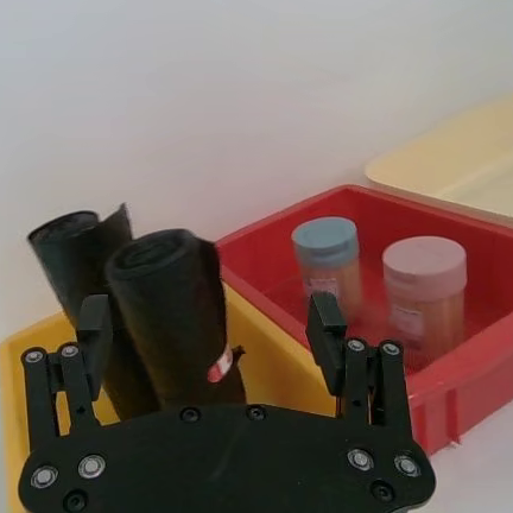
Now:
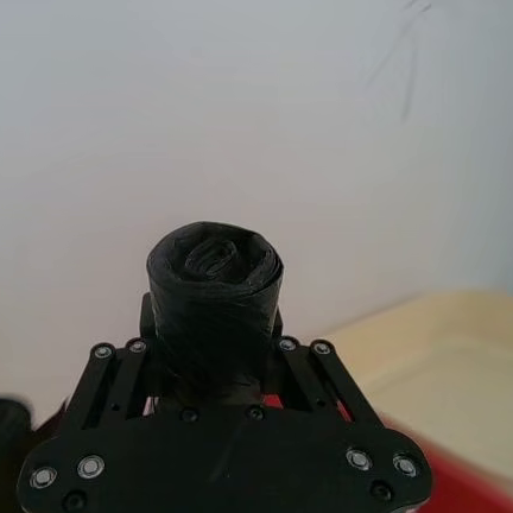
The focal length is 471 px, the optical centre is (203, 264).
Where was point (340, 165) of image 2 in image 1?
out of view
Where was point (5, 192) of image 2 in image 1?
[46, 59]
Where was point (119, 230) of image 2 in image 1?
[157, 78]
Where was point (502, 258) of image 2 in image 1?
out of view
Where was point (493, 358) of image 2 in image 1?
out of view
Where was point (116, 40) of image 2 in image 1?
out of view
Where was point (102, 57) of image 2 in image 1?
out of view
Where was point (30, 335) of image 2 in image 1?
[100, 188]
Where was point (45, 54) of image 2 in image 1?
out of view
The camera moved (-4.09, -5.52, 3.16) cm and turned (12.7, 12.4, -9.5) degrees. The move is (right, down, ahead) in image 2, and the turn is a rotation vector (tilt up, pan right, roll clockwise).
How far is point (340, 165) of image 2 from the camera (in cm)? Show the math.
Match in image 1: out of view, so can't triangulate
Depth ~ 52.5 cm
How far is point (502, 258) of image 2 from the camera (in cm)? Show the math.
Match in image 1: out of view, so can't triangulate
Depth ~ 79.9 cm
